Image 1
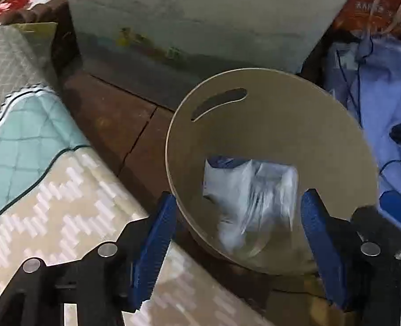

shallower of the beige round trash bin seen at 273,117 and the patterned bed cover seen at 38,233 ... the patterned bed cover
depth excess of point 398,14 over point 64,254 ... 50.7 cm
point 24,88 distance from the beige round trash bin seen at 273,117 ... 28.8 cm
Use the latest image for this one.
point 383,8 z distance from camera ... 68.4 cm
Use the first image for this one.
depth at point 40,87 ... 22.6 cm
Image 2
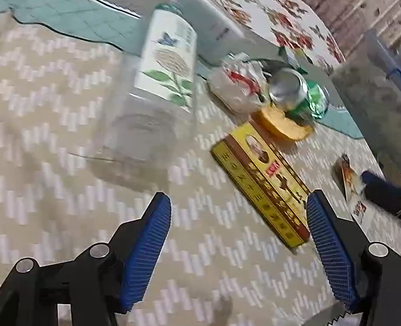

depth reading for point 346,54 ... 126.7 cm
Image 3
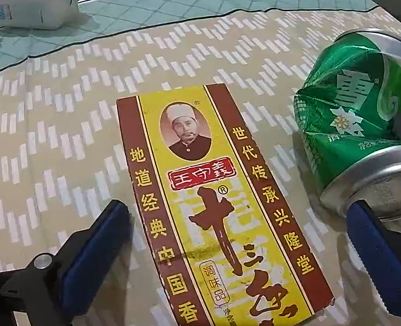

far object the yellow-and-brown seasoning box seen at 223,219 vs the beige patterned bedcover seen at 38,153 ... the beige patterned bedcover
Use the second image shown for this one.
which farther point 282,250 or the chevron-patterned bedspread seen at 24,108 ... point 282,250
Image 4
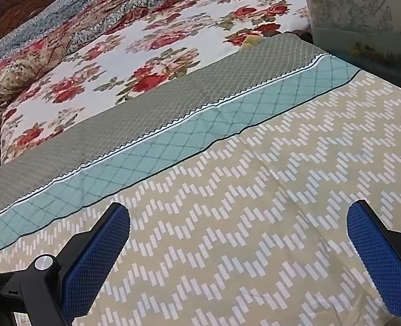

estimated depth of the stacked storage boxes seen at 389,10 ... 40.3 cm
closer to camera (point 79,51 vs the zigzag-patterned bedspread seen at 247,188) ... the zigzag-patterned bedspread seen at 247,188
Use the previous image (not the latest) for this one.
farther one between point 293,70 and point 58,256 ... point 293,70
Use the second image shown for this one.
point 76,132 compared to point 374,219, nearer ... point 76,132
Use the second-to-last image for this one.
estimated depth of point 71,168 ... 13.5 cm
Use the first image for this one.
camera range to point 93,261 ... 7.6 cm
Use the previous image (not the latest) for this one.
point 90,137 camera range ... 14.5 cm
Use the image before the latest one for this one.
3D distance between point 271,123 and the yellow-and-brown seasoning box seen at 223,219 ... 8.0 cm
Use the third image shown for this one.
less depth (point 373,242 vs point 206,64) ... point 373,242
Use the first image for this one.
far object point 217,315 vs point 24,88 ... point 24,88
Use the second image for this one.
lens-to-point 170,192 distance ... 20.6 cm
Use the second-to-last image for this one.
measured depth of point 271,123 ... 16.4 cm
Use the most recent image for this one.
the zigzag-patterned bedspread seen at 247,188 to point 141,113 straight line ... 26.3 cm
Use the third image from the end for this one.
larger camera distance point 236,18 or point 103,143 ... point 236,18
